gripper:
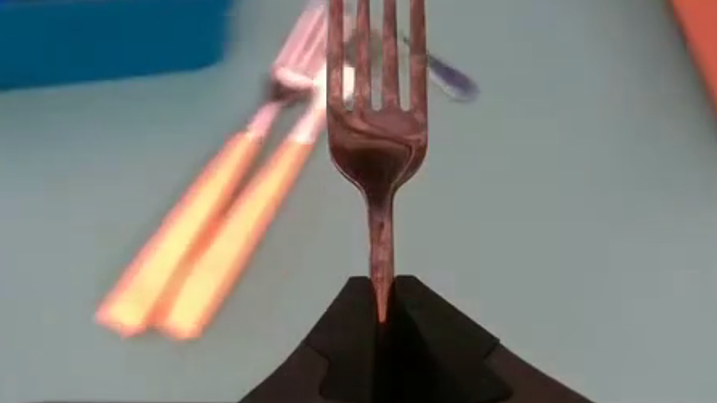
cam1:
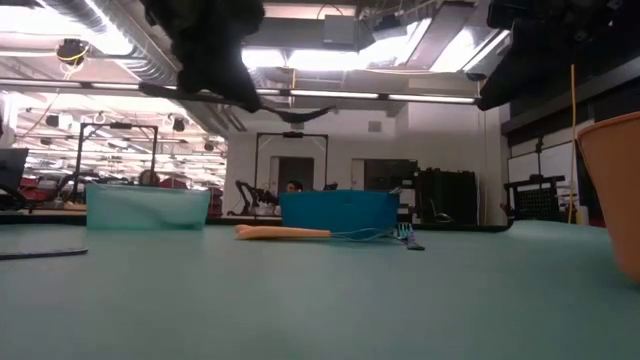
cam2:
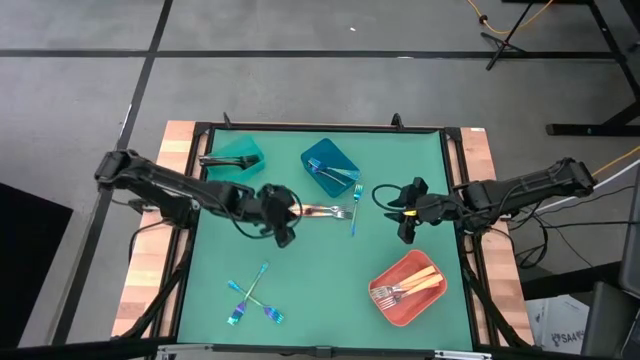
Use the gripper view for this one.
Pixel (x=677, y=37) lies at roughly 35.9 cm from the camera.
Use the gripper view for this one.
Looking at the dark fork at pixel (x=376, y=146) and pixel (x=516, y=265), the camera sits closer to the dark fork at pixel (x=376, y=146).
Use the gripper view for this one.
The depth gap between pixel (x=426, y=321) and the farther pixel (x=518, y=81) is 23.7 cm.
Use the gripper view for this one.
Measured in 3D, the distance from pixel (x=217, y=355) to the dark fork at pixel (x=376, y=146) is 15.8 cm.
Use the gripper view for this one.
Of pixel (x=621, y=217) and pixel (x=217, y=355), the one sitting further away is pixel (x=621, y=217).
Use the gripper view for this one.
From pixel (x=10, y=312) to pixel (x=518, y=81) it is 29.5 cm.
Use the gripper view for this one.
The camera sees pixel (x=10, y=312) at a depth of 21.8 cm.
